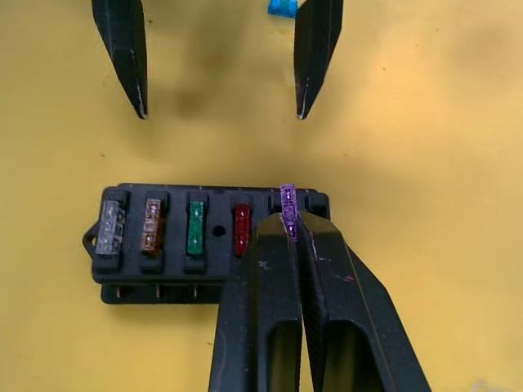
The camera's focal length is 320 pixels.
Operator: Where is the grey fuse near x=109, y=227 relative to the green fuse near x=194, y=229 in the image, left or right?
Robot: left
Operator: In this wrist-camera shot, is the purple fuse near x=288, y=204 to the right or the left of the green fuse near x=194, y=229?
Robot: right
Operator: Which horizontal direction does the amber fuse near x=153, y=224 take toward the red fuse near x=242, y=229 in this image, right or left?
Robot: right
